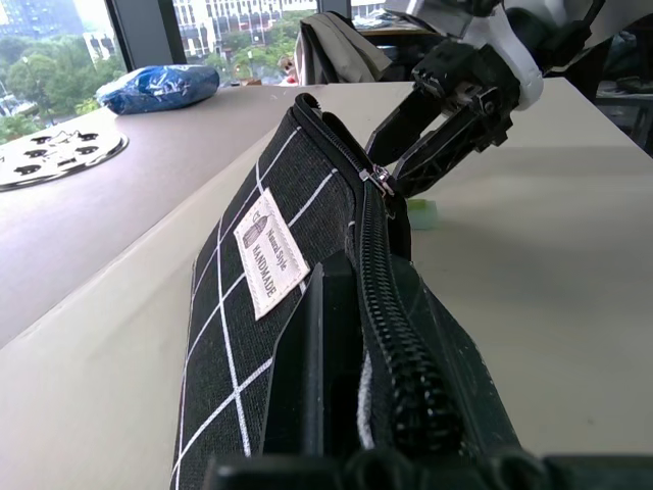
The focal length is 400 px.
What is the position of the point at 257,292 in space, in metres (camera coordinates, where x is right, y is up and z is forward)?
(-0.027, -0.017, 0.152)

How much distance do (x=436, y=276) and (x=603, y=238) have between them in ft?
0.374

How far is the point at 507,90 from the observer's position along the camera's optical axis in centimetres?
22.2

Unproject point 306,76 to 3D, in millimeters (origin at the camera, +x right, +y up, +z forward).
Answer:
(-69, 505, 1195)

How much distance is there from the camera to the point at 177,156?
443mm

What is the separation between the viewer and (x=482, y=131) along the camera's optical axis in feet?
0.760

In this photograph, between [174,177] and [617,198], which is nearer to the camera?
[617,198]

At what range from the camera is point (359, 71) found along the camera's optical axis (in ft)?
3.671

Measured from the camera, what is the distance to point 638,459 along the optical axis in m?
0.048

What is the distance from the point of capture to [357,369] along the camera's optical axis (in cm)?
6.5

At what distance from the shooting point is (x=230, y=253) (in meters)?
0.191

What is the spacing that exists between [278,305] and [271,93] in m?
0.623

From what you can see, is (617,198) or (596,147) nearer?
(617,198)

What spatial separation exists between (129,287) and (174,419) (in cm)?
11.0

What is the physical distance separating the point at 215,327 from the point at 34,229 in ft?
0.821

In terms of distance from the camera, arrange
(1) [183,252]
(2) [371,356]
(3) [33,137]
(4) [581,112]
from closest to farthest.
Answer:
(2) [371,356], (1) [183,252], (4) [581,112], (3) [33,137]

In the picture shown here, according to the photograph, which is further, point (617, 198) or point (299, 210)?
point (617, 198)

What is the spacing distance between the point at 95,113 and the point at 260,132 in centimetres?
35.0

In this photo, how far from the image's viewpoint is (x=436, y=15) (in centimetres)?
21.9

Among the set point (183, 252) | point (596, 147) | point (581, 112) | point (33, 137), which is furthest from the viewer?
point (33, 137)

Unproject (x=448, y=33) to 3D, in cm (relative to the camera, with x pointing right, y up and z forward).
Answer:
(6.7, 12.1, 22.8)

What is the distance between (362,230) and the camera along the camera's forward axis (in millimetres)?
97

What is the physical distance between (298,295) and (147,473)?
9.2 centimetres
